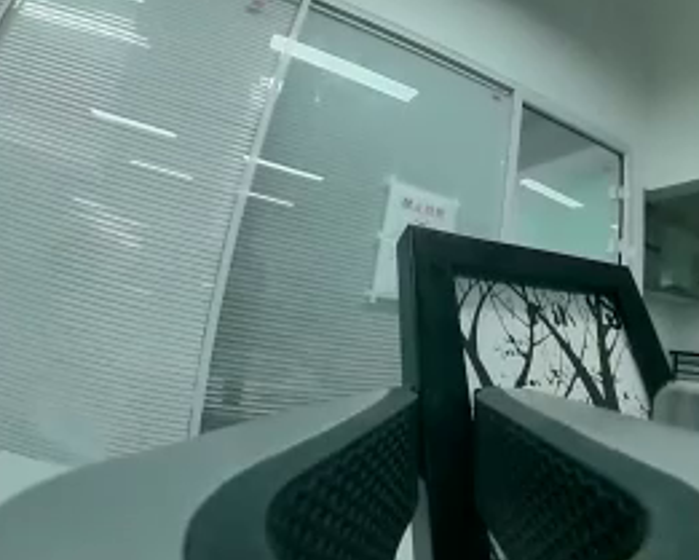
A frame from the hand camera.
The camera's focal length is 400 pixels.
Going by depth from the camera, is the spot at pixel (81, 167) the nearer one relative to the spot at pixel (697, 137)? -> Yes.
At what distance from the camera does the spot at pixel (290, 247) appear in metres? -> 1.55
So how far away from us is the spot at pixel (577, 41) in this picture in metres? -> 2.03
